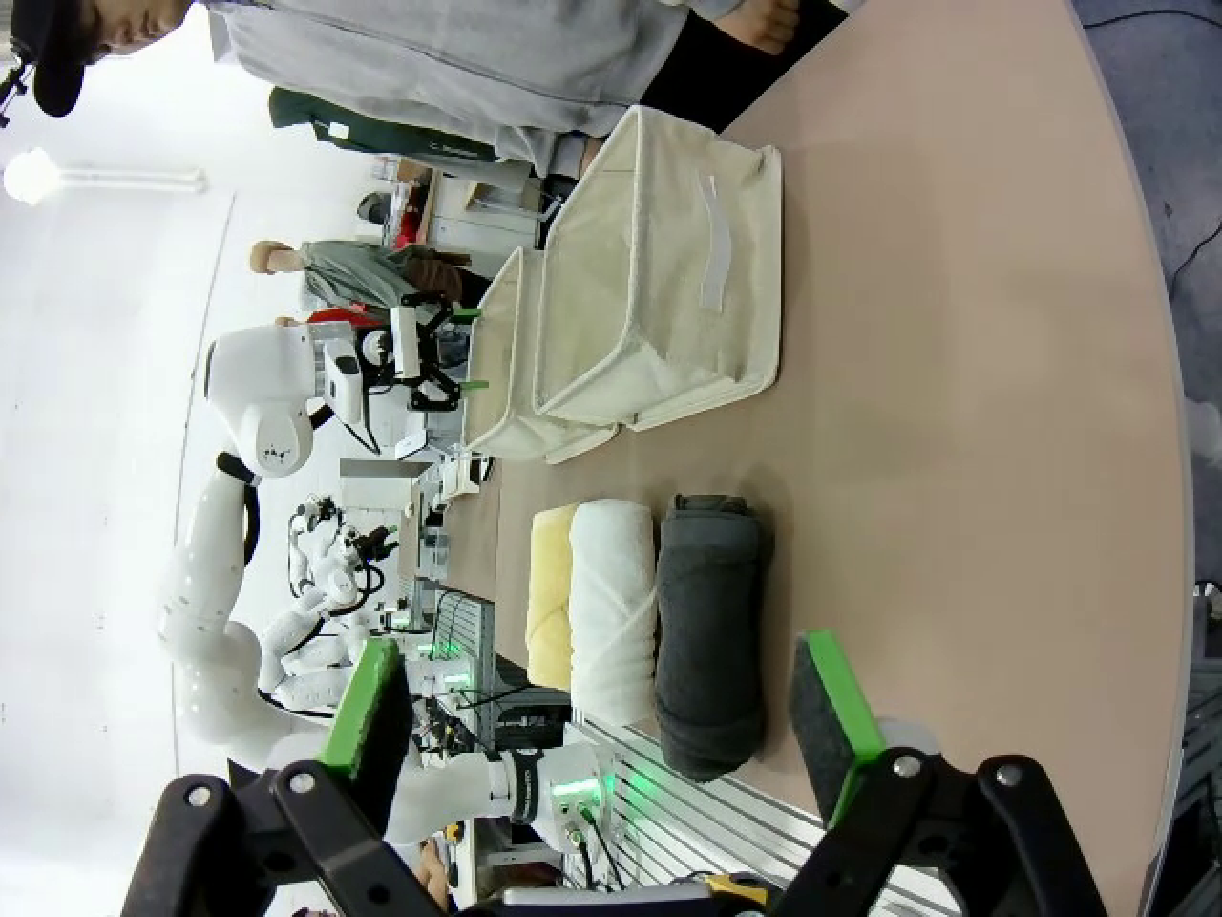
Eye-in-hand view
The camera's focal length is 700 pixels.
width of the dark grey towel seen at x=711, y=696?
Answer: 7.2 cm.
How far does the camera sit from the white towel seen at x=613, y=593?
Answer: 64.1 cm.
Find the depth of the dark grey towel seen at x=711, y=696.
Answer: 46.8 cm.
